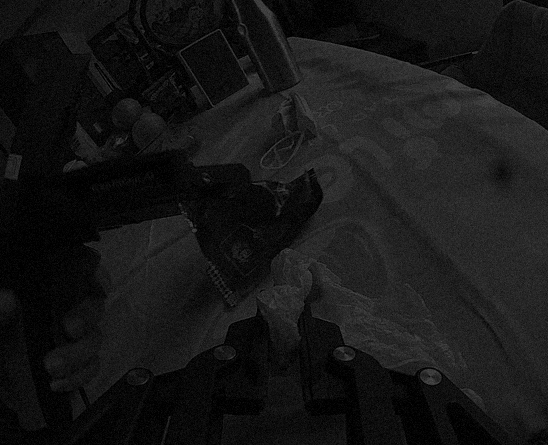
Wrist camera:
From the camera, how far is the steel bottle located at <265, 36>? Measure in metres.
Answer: Roughly 0.380 meters.
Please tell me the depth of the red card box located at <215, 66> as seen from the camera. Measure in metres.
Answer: Roughly 0.497 meters.
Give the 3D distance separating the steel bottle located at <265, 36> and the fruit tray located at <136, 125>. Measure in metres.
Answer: They're about 0.325 meters apart.
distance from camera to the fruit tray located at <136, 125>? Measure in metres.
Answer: Its depth is about 0.520 meters.
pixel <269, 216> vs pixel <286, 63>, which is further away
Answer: Pixel <286, 63> is the more distant one.
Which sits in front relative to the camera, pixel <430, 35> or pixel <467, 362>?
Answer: Pixel <467, 362> is closer.
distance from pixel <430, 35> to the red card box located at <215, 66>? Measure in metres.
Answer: I'd say 1.103 meters.
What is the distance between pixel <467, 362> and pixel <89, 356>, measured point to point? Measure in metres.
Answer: They're about 0.205 meters apart.
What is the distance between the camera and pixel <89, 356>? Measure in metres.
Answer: About 0.122 meters.
